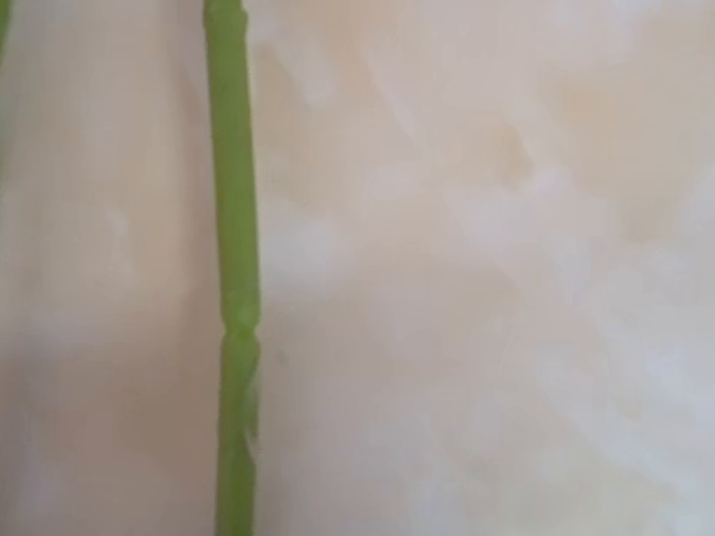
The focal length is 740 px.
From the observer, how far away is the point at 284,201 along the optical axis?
0.334 feet

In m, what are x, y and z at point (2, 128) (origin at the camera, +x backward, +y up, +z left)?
(-0.096, 0.018, 0.050)

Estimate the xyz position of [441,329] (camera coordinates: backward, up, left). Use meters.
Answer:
(-0.105, -0.007, -0.010)

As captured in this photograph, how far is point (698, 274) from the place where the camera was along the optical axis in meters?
0.109

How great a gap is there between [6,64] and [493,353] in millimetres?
77

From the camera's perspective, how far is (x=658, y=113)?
108 mm

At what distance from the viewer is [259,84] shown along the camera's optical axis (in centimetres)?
10.1

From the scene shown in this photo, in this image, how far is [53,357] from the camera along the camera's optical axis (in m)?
0.098

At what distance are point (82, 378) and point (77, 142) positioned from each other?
0.100ft

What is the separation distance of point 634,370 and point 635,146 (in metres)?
0.028

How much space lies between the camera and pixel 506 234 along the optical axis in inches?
4.17

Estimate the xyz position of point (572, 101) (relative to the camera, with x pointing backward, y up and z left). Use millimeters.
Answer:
(-107, 22, -28)

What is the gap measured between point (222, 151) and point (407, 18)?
0.102 feet

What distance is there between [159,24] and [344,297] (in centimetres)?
4.4

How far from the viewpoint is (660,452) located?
0.109 meters

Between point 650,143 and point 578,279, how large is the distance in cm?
2.0

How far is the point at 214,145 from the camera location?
100 mm

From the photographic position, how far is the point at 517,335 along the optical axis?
0.106 metres
